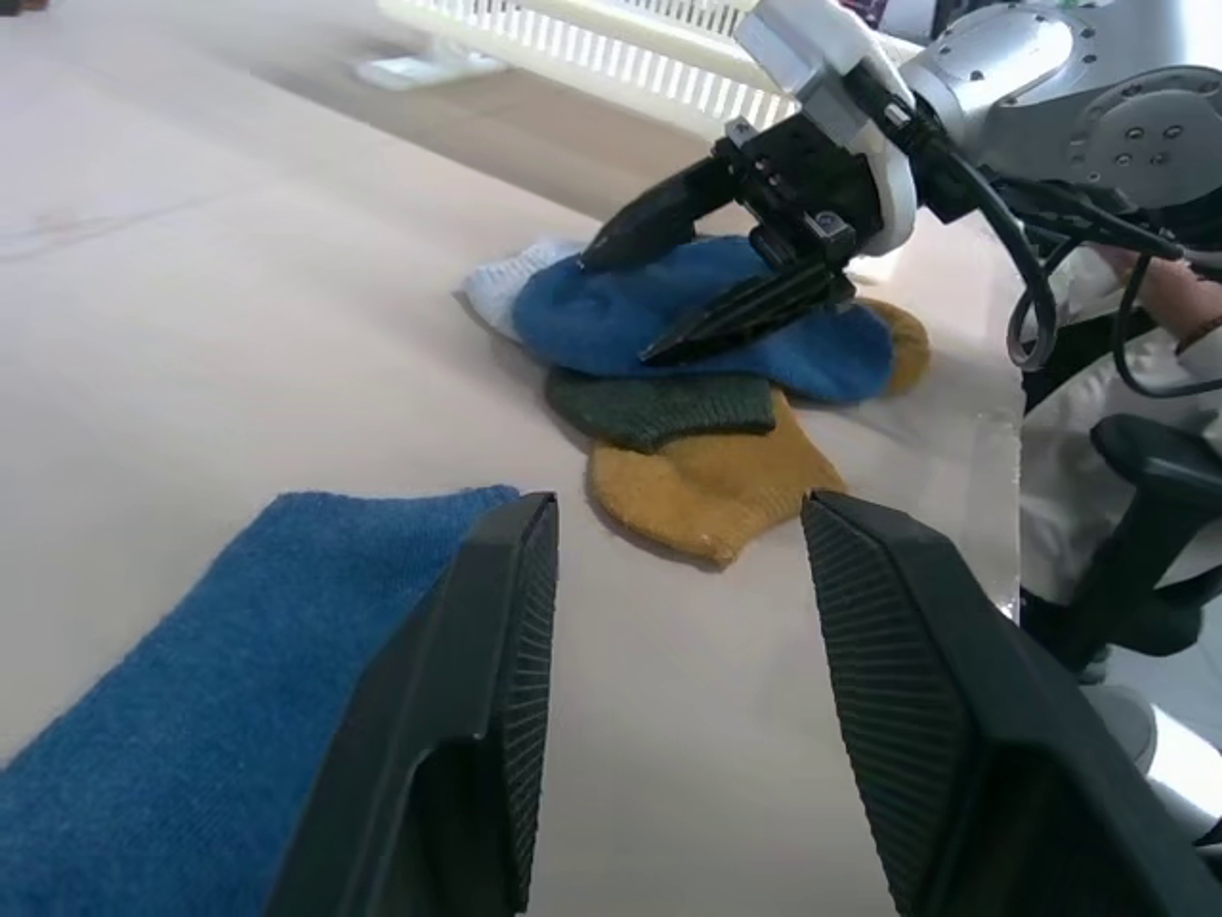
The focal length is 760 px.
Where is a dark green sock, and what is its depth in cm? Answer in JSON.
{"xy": [661, 405], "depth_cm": 27.7}
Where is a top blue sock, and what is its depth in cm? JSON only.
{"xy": [608, 316], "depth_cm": 29.9}
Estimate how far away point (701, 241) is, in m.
0.341
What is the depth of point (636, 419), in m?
0.268
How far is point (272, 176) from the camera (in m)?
0.359
